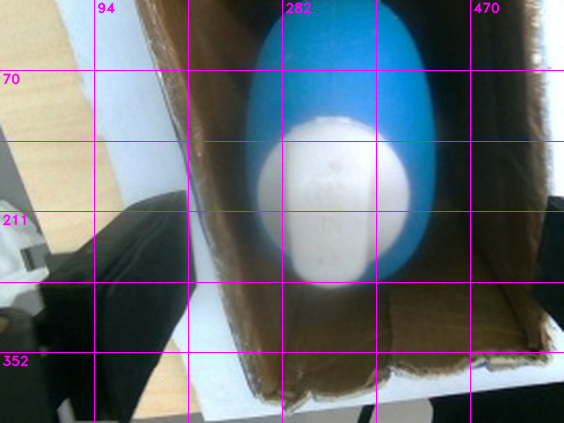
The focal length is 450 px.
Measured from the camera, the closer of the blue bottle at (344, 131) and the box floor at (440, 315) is the blue bottle.
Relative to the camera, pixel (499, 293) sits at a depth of 16.5 cm.
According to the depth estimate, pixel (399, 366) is 14.3 cm from the camera.
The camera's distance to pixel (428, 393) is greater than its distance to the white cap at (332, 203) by 23.7 cm.
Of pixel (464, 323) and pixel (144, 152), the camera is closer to pixel (464, 323).
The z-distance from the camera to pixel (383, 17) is 11.4 cm.
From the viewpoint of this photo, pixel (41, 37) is 30.8 cm away.
